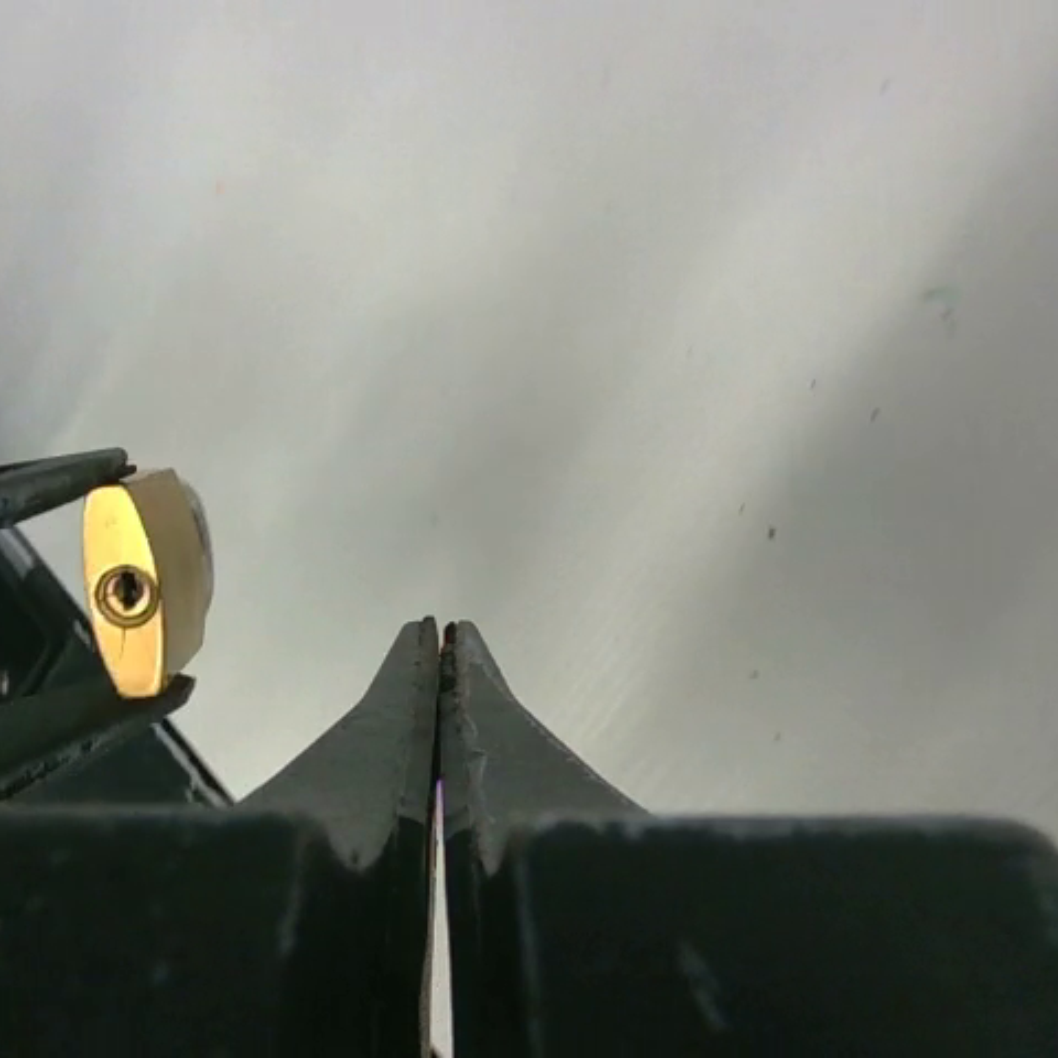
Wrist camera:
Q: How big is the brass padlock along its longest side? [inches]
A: 1.5 inches
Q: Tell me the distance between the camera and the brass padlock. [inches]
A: 6.3 inches
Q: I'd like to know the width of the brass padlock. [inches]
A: 0.8 inches
